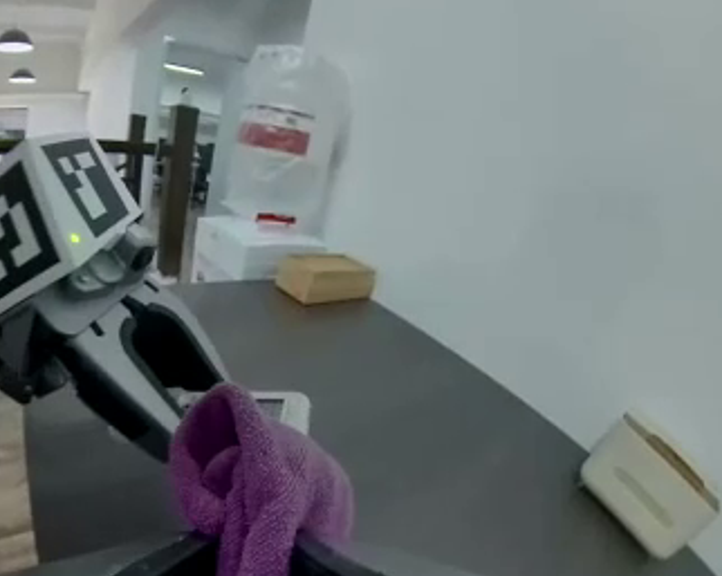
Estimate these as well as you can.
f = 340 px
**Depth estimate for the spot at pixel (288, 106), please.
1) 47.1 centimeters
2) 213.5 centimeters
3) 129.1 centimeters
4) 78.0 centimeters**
4

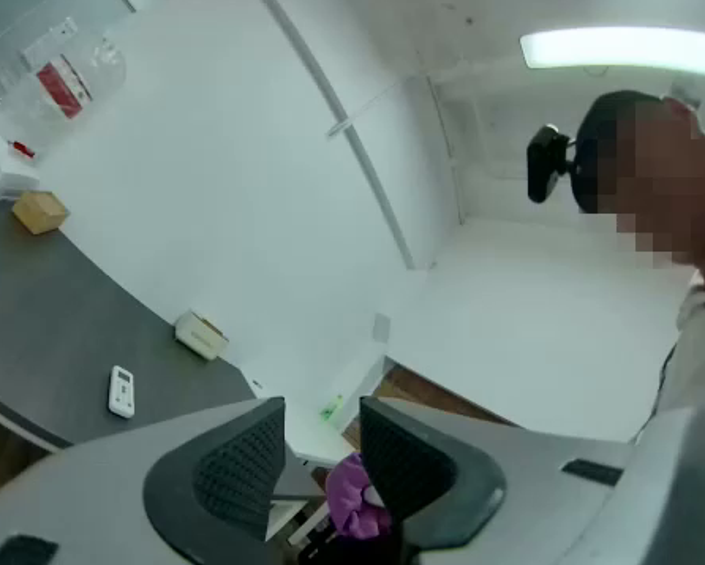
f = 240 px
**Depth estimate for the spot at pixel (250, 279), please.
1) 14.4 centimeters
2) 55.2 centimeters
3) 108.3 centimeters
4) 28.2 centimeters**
3

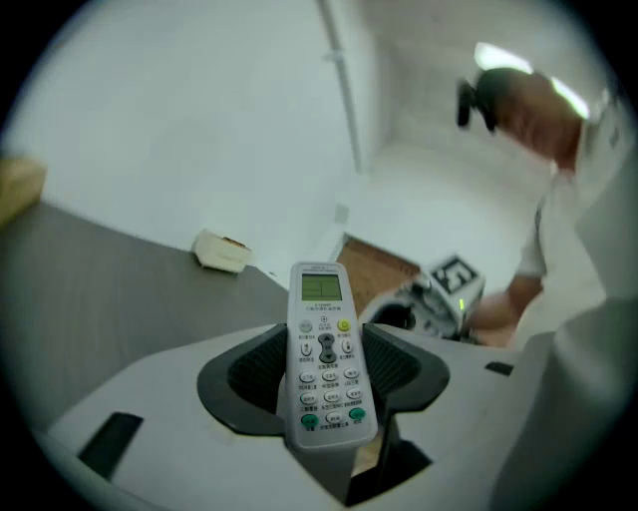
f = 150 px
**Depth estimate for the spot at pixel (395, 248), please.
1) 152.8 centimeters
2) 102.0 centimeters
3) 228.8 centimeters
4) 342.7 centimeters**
1

